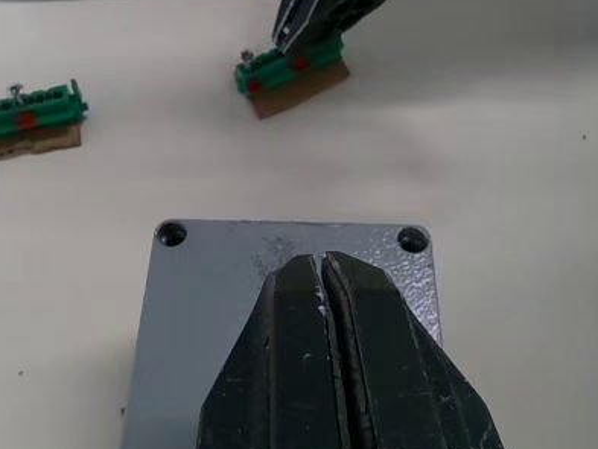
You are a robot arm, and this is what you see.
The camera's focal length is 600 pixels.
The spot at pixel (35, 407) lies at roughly 180 mm from the camera.
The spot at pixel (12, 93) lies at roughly 230 mm from the camera.
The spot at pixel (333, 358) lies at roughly 69 mm from the camera.
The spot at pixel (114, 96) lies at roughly 255 mm from the camera.
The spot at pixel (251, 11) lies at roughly 281 mm from the camera.
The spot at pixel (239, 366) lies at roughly 69 mm from the camera.
